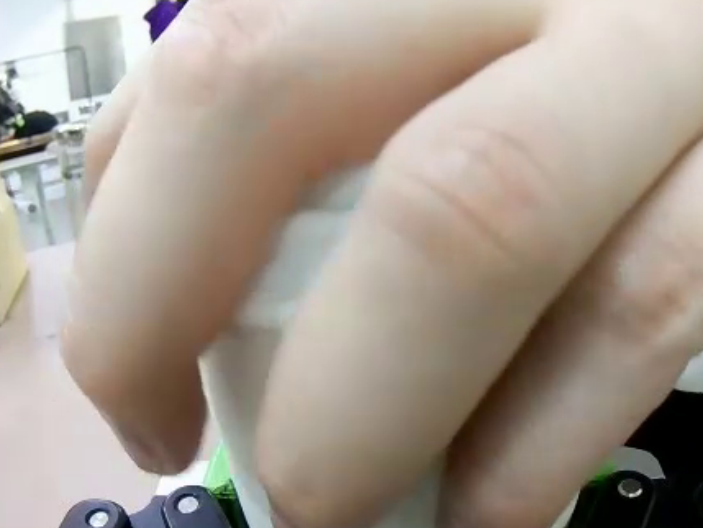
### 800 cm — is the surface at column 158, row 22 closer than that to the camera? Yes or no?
yes

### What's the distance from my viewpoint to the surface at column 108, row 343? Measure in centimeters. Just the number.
6.6

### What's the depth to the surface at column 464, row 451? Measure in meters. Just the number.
0.070

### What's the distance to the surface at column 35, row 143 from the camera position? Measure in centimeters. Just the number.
183.6

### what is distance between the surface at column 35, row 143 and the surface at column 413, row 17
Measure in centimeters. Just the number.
212.2

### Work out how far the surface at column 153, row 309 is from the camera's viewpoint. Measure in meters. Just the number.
0.066

